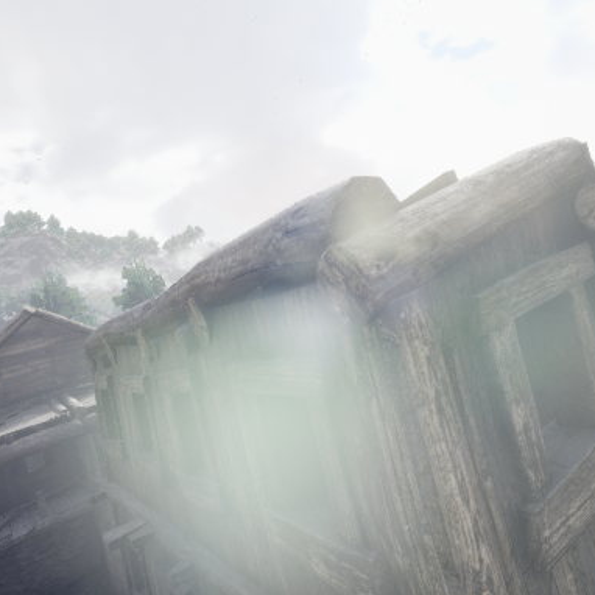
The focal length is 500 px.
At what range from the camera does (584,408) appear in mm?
3293

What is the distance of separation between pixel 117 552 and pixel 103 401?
8666 mm

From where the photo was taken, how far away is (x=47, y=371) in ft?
59.9

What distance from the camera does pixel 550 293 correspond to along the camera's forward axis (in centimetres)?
301

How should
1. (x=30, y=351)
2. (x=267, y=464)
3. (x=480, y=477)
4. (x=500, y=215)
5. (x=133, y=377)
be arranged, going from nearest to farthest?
(x=480, y=477) → (x=500, y=215) → (x=267, y=464) → (x=133, y=377) → (x=30, y=351)

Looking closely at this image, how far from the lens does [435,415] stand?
7.97 ft

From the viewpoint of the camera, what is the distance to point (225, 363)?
14.0ft

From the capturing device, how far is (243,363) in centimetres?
371

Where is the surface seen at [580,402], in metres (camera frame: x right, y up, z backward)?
(1.96, -0.73, -3.31)

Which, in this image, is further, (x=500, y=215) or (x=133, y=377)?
(x=133, y=377)

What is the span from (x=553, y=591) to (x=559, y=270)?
73.7 inches

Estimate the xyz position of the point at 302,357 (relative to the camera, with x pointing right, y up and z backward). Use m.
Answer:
(0.05, -0.36, -3.07)

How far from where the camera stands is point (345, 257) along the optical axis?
8.00ft

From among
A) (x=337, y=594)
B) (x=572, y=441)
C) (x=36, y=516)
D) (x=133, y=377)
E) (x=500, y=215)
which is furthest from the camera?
(x=36, y=516)

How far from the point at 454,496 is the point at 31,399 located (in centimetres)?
1814

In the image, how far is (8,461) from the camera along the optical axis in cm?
1519

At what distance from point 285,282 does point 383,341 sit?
881mm

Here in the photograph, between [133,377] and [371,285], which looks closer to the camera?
[371,285]

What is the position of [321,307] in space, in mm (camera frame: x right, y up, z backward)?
(151, -55, -2898)

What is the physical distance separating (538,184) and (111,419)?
869cm

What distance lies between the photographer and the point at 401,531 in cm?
262

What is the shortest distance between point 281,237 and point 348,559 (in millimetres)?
1953

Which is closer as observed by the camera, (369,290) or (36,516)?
(369,290)
